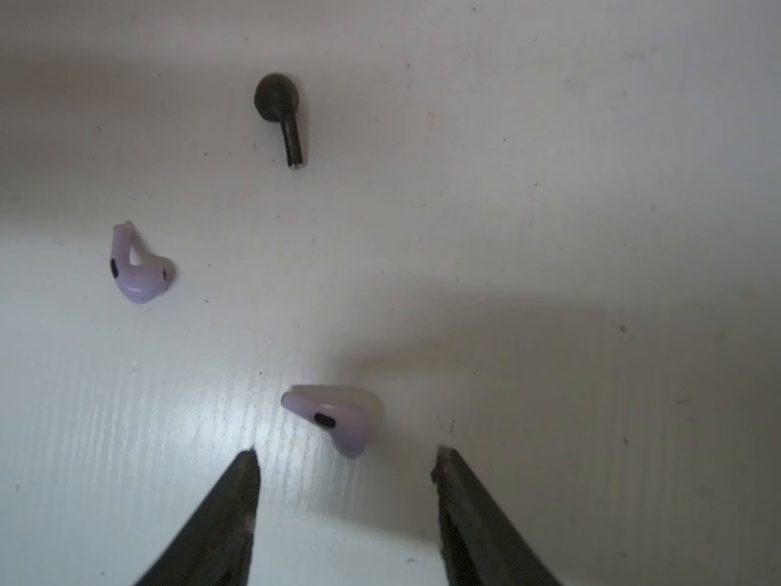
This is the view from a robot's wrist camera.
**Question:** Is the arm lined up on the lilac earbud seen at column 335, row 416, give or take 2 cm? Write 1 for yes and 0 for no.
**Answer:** 1

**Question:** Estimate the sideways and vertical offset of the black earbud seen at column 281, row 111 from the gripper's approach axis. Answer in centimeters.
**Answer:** left by 2.2 cm, up by 7.8 cm

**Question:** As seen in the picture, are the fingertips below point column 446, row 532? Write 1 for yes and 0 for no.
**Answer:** 0

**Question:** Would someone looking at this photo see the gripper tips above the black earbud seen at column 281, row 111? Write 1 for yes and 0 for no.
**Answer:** 0

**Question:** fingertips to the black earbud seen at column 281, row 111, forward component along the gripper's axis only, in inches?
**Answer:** 3.0 in

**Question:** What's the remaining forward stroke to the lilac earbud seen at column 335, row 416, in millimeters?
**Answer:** 22 mm

